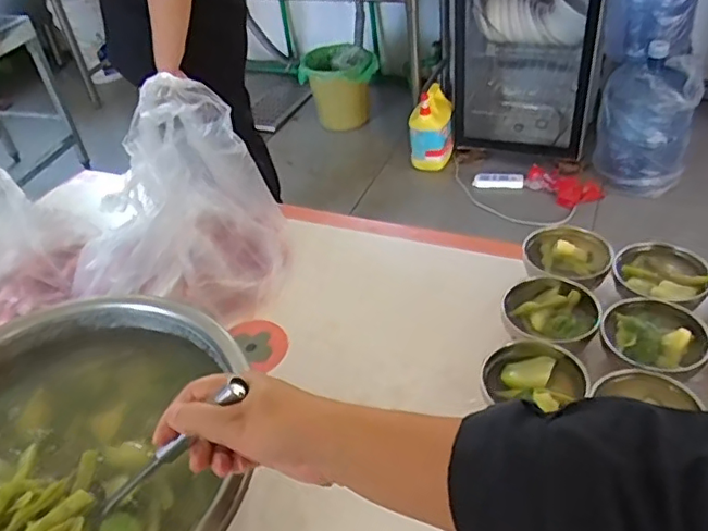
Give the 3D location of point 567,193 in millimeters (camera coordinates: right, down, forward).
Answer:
(698, -237, 2065)

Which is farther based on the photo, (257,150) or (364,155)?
(364,155)

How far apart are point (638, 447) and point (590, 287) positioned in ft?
1.473

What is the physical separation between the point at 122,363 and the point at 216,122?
0.278m

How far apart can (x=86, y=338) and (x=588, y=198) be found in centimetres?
174.5

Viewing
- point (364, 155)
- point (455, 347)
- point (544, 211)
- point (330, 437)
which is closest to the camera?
point (330, 437)

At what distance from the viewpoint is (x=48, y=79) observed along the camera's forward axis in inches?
81.66

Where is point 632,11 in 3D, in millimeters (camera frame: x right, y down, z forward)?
(754, -688, 1707)

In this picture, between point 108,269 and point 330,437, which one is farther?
point 108,269

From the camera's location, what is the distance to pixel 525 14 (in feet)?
6.362

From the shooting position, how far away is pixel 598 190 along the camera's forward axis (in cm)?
203.2

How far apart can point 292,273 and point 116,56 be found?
880mm

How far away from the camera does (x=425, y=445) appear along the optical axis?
41.5 centimetres

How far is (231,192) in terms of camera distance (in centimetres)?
82.8

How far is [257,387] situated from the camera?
44.3 centimetres

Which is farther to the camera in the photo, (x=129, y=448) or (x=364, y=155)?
(x=364, y=155)

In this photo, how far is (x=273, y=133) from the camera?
92.41 inches

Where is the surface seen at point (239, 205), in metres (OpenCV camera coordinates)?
(-0.150, -0.079, 0.829)

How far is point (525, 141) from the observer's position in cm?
215.7

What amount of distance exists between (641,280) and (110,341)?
623 mm

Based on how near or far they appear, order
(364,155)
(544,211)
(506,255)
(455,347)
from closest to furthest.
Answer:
(455,347), (506,255), (544,211), (364,155)

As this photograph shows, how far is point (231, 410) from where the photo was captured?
1.438ft

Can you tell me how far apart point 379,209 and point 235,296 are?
5.544 ft
